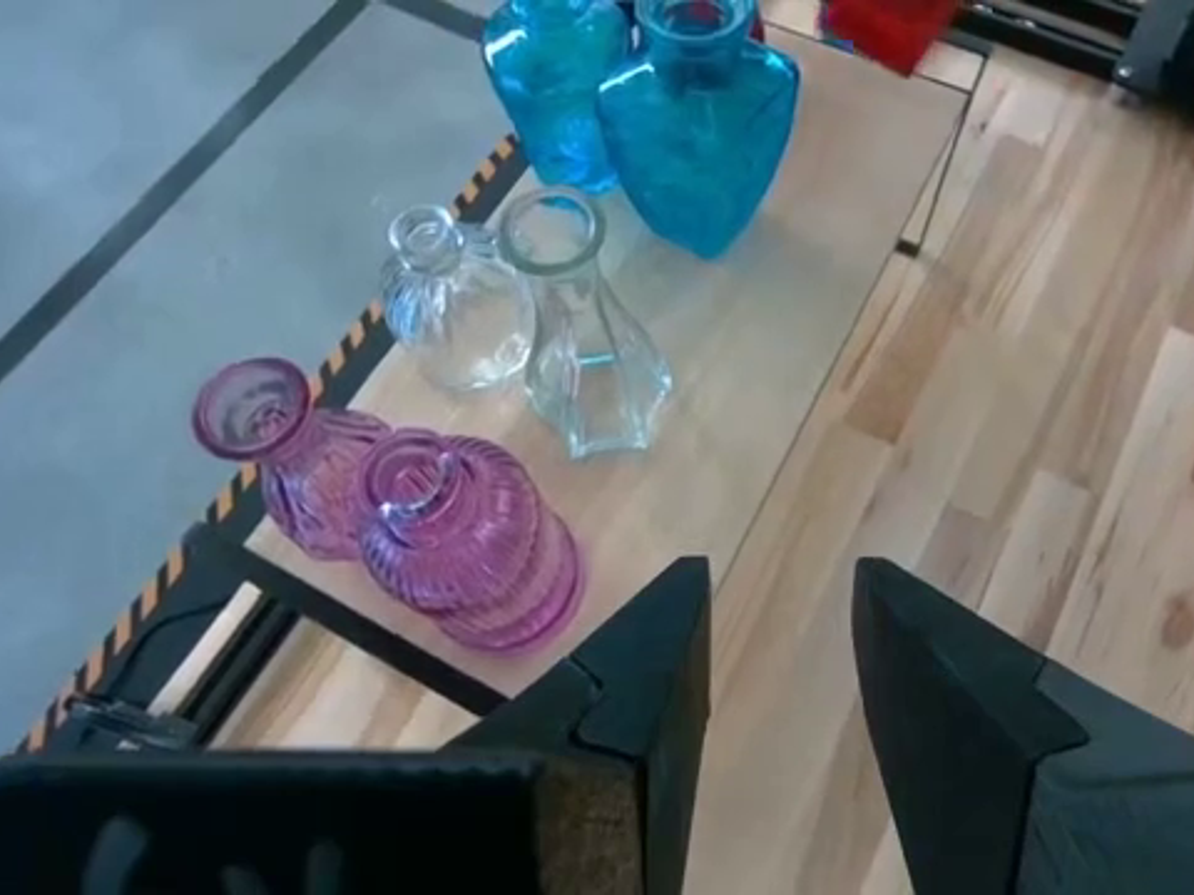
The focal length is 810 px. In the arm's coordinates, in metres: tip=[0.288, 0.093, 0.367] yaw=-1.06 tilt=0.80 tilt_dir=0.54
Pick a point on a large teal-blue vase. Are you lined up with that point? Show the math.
Large teal-blue vase: at (700, 95)
Where the gripper would land if it went straight down: (764, 782)
Offset right in the image ≈ -0.022 m
Offset up in the image ≈ 0.245 m
Image right, in the arm's axes = (cos(yaw), sin(yaw)) = (cos(-1.06), sin(-1.06)) = (0.489, -0.872)
Image up, in the arm's axes = (-sin(yaw), cos(yaw)) = (0.872, 0.489)
Move = offset right · image right + offset up · image up = -0.022 · (0.489, -0.872) + 0.245 · (0.872, 0.489) = (0.203, 0.139) m
New position = tip + move = (0.288, 0.093) + (0.203, 0.139) = (0.491, 0.232) m
Length of the move = √(0.203² + 0.139²) = 0.246 m
Lined up (within 0.02 m)? 0.246 ≥ 0.02, so no
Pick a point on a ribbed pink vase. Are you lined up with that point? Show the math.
Ribbed pink vase: at (468, 545)
Where the gripper would land if it went straight down: (764, 782)
Offset right in the image ≈ -0.093 m
Offset up in the image ≈ 0.053 m
Image right, in the arm's axes = (cos(yaw), sin(yaw)) = (cos(-1.06), sin(-1.06)) = (0.489, -0.872)
Image up, in the arm's axes = (-sin(yaw), cos(yaw)) = (0.872, 0.489)
Move = offset right · image right + offset up · image up = -0.093 · (0.489, -0.872) + 0.053 · (0.872, 0.489) = (0.001, 0.107) m
New position = tip + move = (0.288, 0.093) + (0.001, 0.107) = (0.289, 0.200) m
Length of the move = √(0.001² + 0.107²) = 0.107 m
Lined up (within 0.02 m)? 0.107 ≥ 0.02, so no
